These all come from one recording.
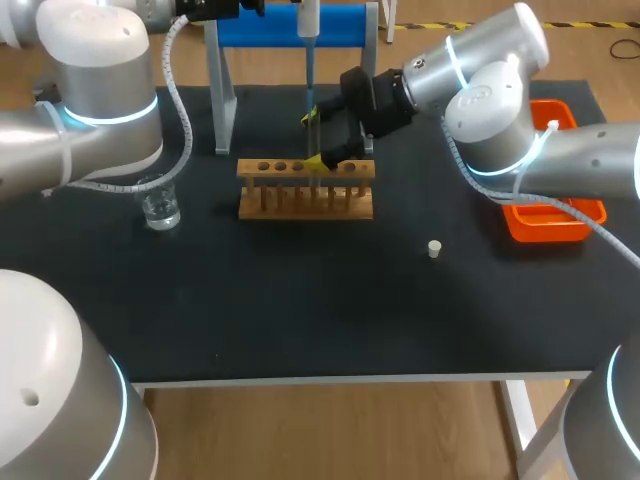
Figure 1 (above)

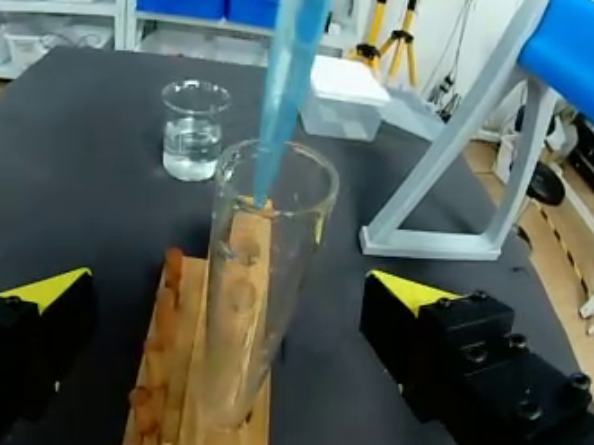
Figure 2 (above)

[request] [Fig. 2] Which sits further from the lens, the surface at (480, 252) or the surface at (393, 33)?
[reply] The surface at (393, 33).
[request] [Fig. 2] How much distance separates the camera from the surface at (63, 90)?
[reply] 16.8 in.
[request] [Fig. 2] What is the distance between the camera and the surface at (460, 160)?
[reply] 20.4 in.
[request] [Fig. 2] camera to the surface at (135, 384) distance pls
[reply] 8.4 in.
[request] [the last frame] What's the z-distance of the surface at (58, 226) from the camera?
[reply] 10.9 in.
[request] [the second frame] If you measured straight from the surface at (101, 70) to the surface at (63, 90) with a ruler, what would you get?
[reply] 3.3 in.
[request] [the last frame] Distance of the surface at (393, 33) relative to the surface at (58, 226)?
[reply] 74.5 in.
